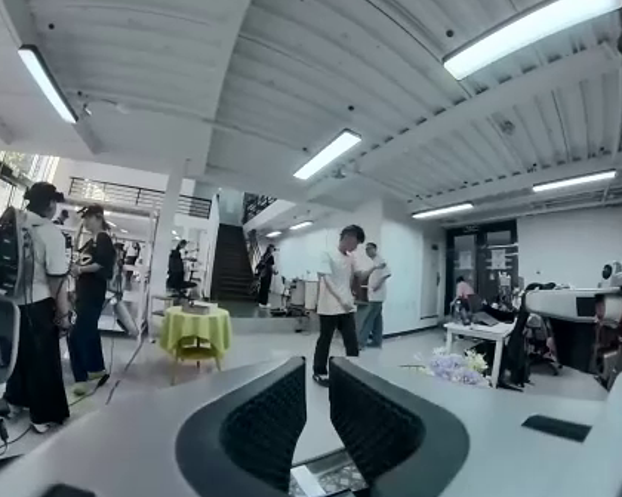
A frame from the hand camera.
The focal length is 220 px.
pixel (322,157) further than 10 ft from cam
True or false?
false

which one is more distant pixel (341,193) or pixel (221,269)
pixel (221,269)

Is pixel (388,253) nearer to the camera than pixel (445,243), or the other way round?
pixel (388,253)

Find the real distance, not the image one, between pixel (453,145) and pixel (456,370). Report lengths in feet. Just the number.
9.5

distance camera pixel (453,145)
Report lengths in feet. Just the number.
7.6

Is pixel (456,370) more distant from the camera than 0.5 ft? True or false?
true

